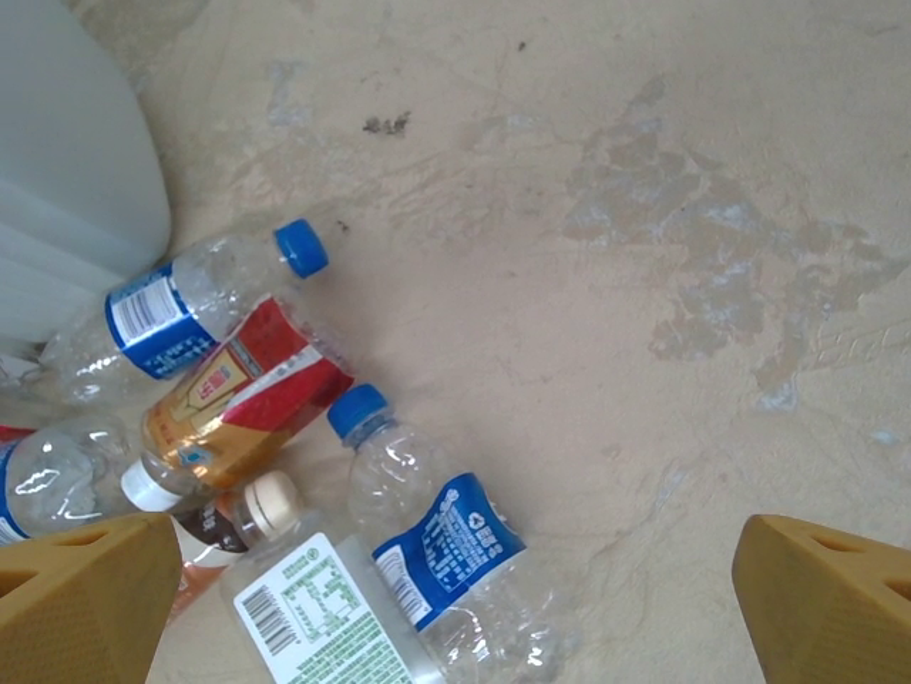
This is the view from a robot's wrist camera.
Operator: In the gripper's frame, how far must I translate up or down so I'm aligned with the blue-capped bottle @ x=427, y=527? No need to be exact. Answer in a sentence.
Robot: In the tool frame, the vertical correction needed to align with the blue-capped bottle @ x=427, y=527 is 12 centimetres down.
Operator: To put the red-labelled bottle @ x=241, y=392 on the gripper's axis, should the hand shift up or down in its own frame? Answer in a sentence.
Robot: In the gripper's frame, the vertical direction toward the red-labelled bottle @ x=241, y=392 is down.
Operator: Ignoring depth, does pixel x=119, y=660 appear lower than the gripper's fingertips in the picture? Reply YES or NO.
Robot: YES.
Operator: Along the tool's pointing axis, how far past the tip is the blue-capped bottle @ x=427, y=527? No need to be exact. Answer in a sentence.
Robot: Measured along the approach axis, the fingertips are short of the blue-capped bottle @ x=427, y=527 by 12 centimetres.
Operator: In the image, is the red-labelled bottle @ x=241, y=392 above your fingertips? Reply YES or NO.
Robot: YES.
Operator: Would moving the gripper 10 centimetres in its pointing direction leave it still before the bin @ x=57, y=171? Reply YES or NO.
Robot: YES
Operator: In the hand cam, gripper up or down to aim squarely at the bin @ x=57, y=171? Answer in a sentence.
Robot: To face the bin @ x=57, y=171 head-on, the arm should shift in its camera frame up.
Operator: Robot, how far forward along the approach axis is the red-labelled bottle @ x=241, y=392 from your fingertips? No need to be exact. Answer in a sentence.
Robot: The fingertips would draw level with the red-labelled bottle @ x=241, y=392 after a forward move of 15 centimetres.
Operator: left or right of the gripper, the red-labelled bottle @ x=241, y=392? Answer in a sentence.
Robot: To center on the red-labelled bottle @ x=241, y=392, the arm must translate left.
